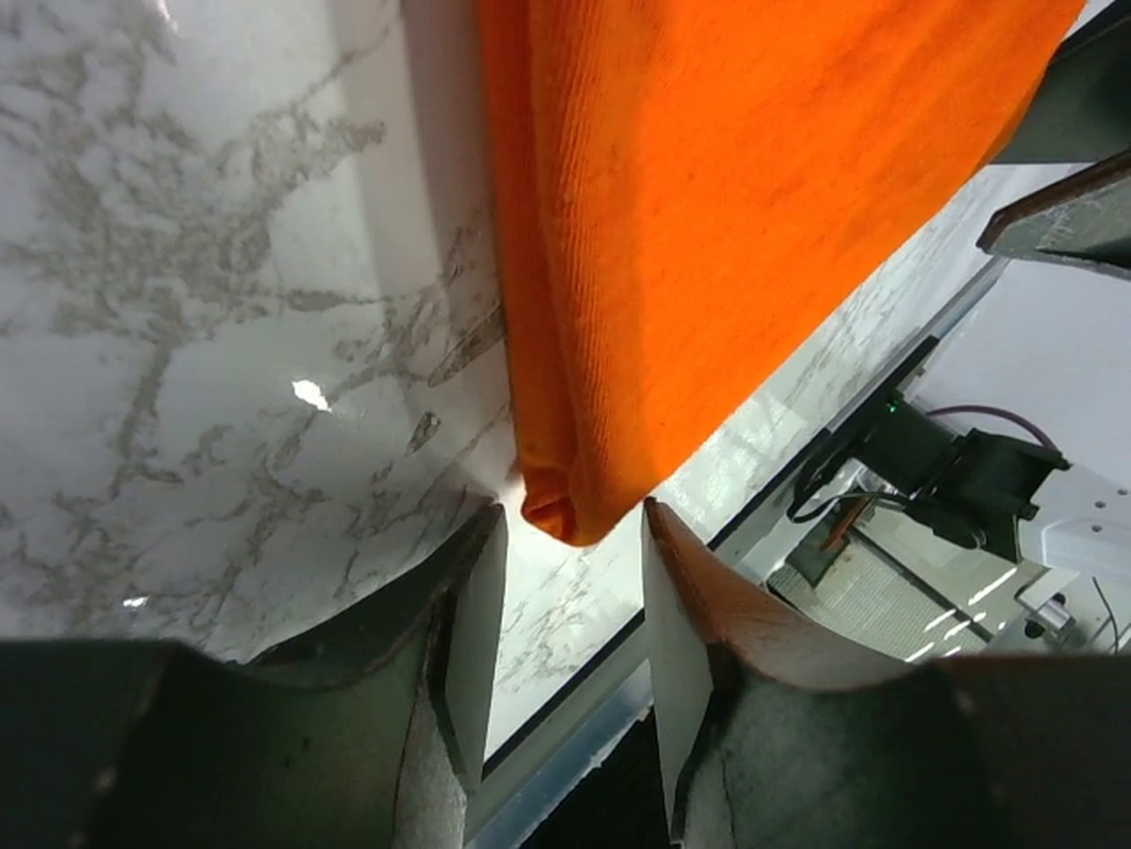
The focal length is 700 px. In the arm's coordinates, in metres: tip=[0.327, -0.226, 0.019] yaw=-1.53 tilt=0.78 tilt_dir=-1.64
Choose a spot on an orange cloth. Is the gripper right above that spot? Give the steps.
Orange cloth: at (713, 167)
Where the gripper would land: (530, 480)
Gap right in the picture ≈ 0.021 m
Gap up in the picture ≈ 0.078 m
Picture right, in the arm's axes = (cos(yaw), sin(yaw)) = (cos(-1.53), sin(-1.53)) = (0.041, -0.999)
Picture up, in the arm's axes = (-sin(yaw), cos(yaw)) = (0.999, 0.041)
Move = gap right × picture right + gap up × picture up = 0.021 × (0.041, -0.999) + 0.078 × (0.999, 0.041) = (0.079, -0.018) m
Target = tip + move = (0.327, -0.226) + (0.079, -0.018) = (0.406, -0.244) m
Distance to move = √(0.079² + (-0.018)²) = 0.081 m
Lined up (within 0.02 m)? 0.081 ≥ 0.02, so no
